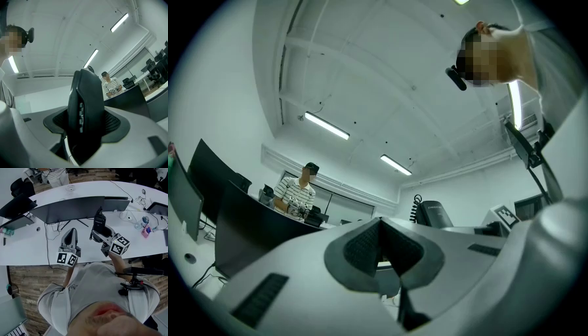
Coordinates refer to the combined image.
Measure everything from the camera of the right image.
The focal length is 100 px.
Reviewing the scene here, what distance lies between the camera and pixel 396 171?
4.08 meters

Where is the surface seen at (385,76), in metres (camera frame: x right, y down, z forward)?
(0.134, -1.783, 1.504)

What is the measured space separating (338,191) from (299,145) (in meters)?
2.15

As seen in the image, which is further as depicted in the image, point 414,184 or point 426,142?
point 414,184

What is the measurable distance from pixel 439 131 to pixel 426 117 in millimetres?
527

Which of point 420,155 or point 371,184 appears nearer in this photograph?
point 420,155

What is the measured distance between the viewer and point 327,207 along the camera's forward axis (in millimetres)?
3084

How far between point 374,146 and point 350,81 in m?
1.93

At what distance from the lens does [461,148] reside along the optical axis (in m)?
2.50

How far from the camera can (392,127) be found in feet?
8.42

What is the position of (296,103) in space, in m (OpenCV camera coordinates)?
(-2.306, -1.813, 2.004)

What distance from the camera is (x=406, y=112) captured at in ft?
6.99

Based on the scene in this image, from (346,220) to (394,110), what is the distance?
3538 millimetres

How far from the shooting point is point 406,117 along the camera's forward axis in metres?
2.23

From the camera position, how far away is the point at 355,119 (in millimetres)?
2534

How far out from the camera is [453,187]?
2.80m

